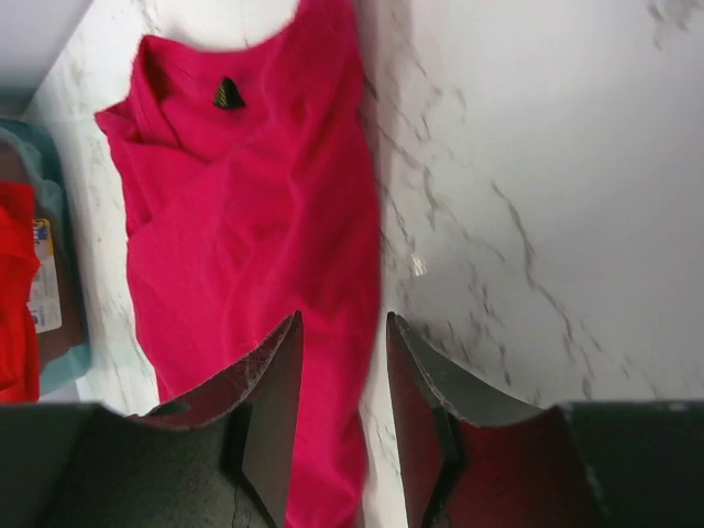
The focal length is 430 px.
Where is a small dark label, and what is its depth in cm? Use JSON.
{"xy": [228, 99], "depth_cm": 18.7}
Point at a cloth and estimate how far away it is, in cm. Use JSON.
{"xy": [250, 186], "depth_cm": 17.9}
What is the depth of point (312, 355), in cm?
16.4
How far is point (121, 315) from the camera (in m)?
0.40
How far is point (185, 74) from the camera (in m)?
0.21
